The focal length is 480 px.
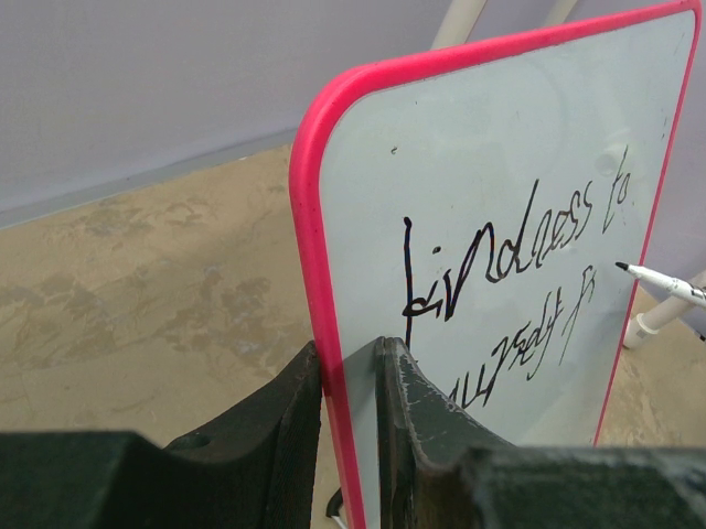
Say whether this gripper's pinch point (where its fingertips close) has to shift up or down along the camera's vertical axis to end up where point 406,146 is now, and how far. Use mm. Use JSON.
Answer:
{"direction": "up", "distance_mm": 56}

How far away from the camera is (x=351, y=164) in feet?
0.364

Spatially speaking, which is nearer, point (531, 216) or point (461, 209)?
point (461, 209)

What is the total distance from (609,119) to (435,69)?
130 millimetres

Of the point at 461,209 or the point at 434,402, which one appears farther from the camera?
the point at 461,209

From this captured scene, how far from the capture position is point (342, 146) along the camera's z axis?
0.352ft

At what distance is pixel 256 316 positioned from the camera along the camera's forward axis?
0.505 meters

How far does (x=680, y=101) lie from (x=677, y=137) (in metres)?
0.480

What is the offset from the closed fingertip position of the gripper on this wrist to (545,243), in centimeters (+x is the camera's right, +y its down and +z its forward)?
(8.2, -3.5, 5.1)

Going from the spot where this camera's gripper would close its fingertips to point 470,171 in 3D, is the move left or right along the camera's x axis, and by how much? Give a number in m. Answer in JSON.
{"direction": "right", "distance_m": 0.035}

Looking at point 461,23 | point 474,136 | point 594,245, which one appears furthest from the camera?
point 461,23

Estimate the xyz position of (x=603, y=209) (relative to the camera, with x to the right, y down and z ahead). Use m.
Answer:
(0.130, -0.028, 0.237)

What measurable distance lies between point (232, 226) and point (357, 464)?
18.10 inches

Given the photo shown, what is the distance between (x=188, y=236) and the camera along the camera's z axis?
21.57 inches

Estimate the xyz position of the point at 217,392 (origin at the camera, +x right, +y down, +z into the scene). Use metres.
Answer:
(-0.124, 0.119, 0.443)

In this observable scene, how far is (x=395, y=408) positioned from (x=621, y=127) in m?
0.201

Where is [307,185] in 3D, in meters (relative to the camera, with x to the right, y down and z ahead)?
(-0.010, -0.017, 0.104)

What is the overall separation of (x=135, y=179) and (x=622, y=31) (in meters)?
0.538

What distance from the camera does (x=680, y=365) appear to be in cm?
64.5

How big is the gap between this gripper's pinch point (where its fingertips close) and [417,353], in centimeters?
2.2

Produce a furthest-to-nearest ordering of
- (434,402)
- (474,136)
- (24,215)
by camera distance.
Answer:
1. (24,215)
2. (474,136)
3. (434,402)

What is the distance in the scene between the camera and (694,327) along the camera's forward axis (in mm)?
741

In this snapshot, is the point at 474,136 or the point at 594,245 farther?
the point at 594,245

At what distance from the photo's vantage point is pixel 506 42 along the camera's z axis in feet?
0.452

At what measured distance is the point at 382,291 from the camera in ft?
0.436

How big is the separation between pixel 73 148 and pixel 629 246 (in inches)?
20.94

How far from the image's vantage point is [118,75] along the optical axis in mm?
491
